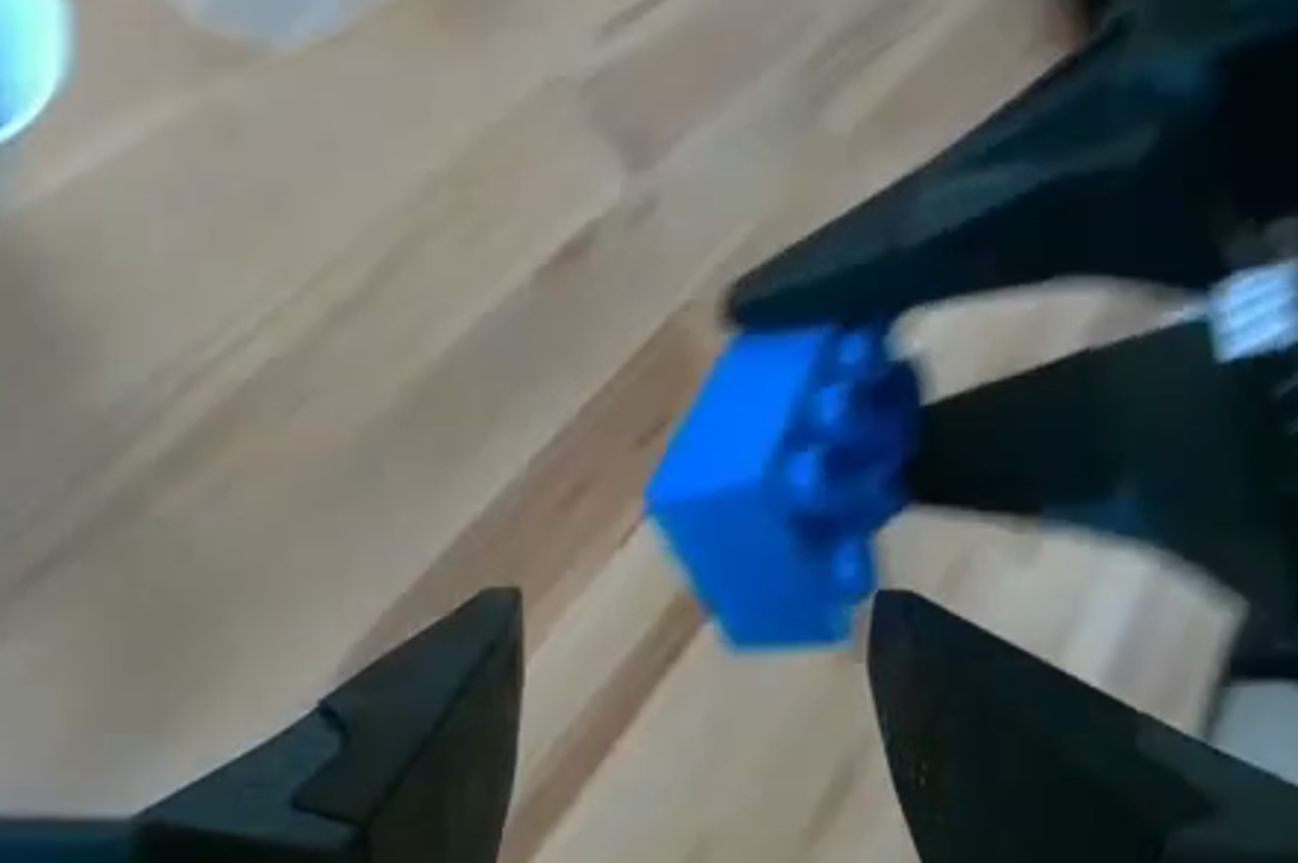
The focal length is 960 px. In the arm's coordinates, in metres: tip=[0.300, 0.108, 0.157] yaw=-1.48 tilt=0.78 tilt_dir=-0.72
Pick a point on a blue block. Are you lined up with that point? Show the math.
Blue block: pixel (773, 491)
Where the gripper would land if lowered vertically: (282, 631)
Error right in the picture ≈ 0.029 m
Error up in the picture ≈ 0.021 m
Picture right, in the arm's axes = (cos(yaw), sin(yaw)) = (cos(-1.48), sin(-1.48)) = (0.091, -0.996)
Picture up, in the arm's axes = (-sin(yaw), cos(yaw)) = (0.996, 0.091)
Move = error right * picture right + error up * picture up = 0.029 * (0.091, -0.996) + 0.021 * (0.996, 0.091) = (0.024, -0.027) m
New position = tip + move = (0.300, 0.108) + (0.024, -0.027) = (0.324, 0.081) m
Distance to move = sqrt(0.024^2 + (-0.027)^2) = 0.036 m
Lined up (within 0.02 m)? 0.036 >= 0.02, so no
